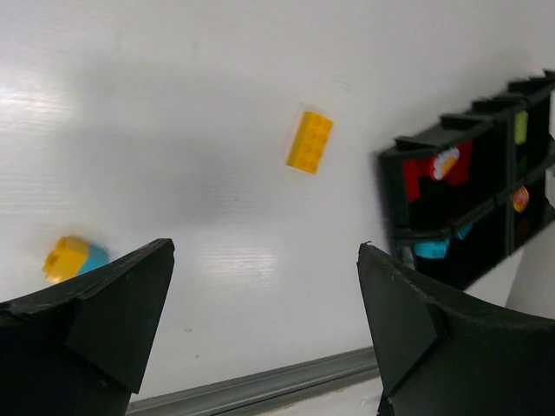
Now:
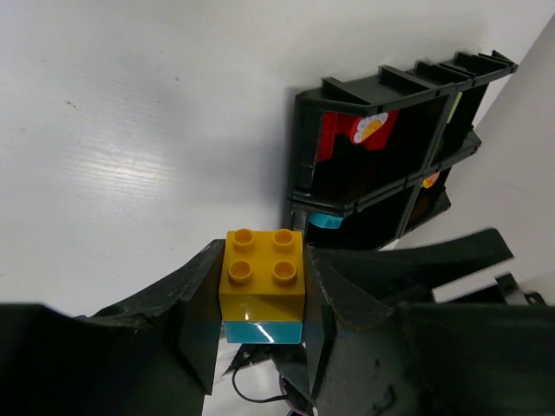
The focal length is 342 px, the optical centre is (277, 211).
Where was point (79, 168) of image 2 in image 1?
[244, 242]
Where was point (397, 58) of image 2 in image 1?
[453, 105]
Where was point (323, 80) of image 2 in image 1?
[395, 139]
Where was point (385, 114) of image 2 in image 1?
[456, 150]
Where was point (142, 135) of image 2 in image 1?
[279, 211]
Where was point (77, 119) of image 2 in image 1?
[241, 209]
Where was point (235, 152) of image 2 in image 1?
[342, 210]
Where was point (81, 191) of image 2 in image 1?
[247, 257]
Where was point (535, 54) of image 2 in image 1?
out of view
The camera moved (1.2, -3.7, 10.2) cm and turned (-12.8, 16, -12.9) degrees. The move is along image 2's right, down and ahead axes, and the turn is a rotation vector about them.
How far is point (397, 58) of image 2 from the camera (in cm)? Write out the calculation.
Match in image 1: (453, 105)
Lens distortion: small
Corrected for the turn = (453, 105) rotated by (12.8, -16, 12.9) degrees = (381, 63)
Disparity in x = 381 - 397 = -16 px
Pixels from centre = 381 - 277 = 104 px
Depth = (focal length × move right - pixels from centre × move ahead) / disparity = (342 × 1.2 - 104 × 10.2) / (-16) = (410.4 - 1060.8) / (-16) = -650.4 / (-16) = 40.6 cm
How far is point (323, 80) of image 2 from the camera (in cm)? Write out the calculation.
Match in image 1: (395, 139)
Lens distortion: small
Corrected for the turn = (395, 139) rotated by (12.8, -16, 12.9) degrees = (321, 80)
Disparity in x = 321 - 323 = -2 px, too small to triangulate
Estimated depth ≈ 35.0 cm
